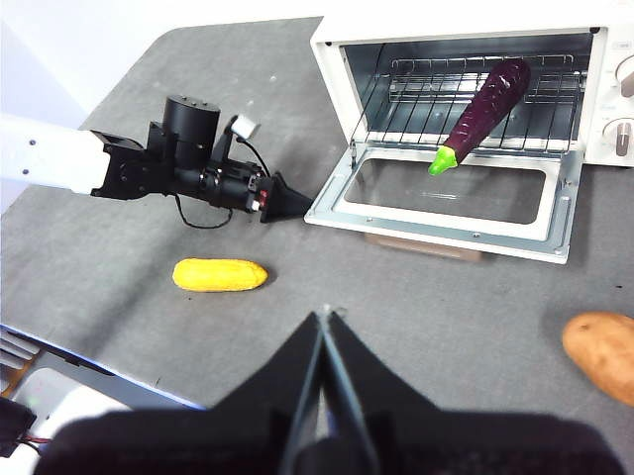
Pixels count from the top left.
With x growing to the right, is centre_x minus the brown potato's x less than zero?
Yes.

Is it true or false that the brown potato lies on the side of the corn cob opposite the right?
False.

Which way should the wrist camera pan, left or right, to bring the corn cob to the middle of the image?
Left.

If a ripple spread out evenly in all directions from the camera, which object would it pass second, the brown potato or the corn cob?
The corn cob.

Suppose the image is mirrored across its horizontal midline. Is the eggplant then right or left of centre?
Right.

